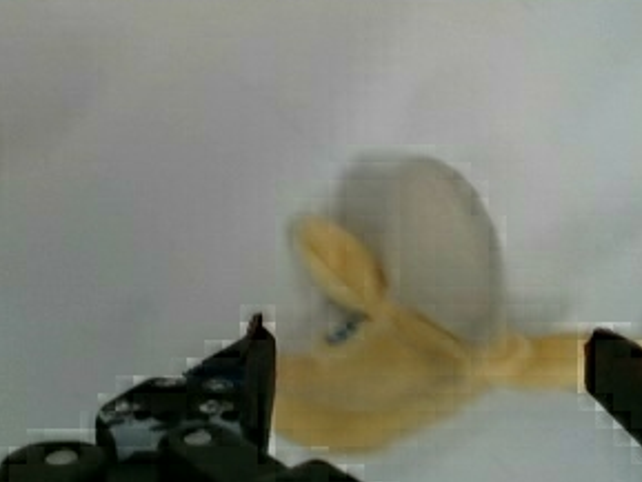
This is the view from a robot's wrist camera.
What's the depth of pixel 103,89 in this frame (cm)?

Approximately 22.0 centimetres

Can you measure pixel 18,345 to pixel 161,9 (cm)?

Approximately 11.8 centimetres

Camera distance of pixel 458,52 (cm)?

Approximately 22.3 centimetres

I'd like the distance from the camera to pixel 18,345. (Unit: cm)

Approximately 21.8 centimetres

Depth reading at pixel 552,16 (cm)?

Approximately 22.3 centimetres

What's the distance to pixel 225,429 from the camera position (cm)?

Approximately 10.5 centimetres

